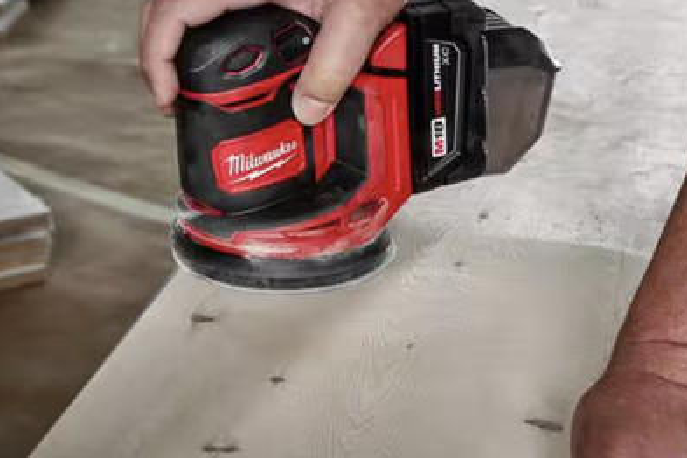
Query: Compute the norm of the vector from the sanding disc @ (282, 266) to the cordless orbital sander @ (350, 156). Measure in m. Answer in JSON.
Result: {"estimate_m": 0.08}
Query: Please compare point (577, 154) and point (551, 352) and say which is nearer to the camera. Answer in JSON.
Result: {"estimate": "point (551, 352)"}
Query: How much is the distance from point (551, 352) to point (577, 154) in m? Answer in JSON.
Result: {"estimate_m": 0.28}
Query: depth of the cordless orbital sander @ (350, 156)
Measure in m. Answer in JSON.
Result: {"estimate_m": 1.24}
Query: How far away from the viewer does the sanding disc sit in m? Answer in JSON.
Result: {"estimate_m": 1.20}
